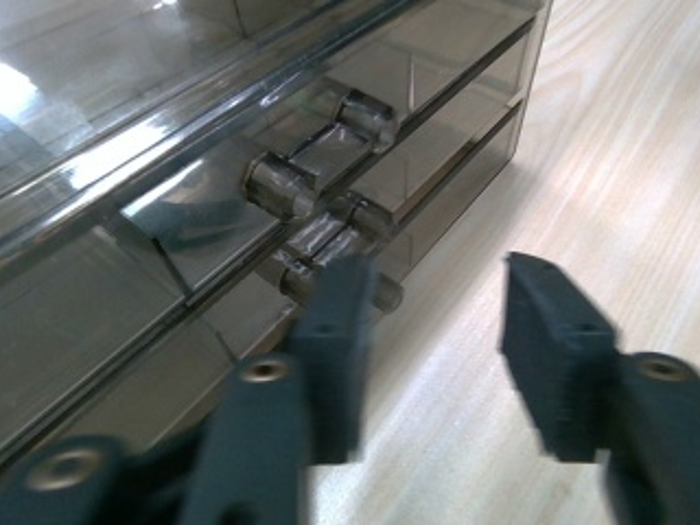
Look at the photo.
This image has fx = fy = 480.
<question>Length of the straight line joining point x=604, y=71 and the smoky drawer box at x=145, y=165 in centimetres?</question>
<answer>26.9</answer>
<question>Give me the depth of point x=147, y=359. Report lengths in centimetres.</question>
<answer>9.6</answer>
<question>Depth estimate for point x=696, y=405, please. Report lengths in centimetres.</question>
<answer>5.7</answer>
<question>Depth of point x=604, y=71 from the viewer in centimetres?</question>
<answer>25.6</answer>
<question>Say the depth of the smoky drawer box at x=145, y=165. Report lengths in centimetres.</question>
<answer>7.5</answer>
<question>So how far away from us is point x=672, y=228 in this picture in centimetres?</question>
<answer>18.8</answer>
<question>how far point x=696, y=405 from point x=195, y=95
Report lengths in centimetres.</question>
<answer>8.7</answer>
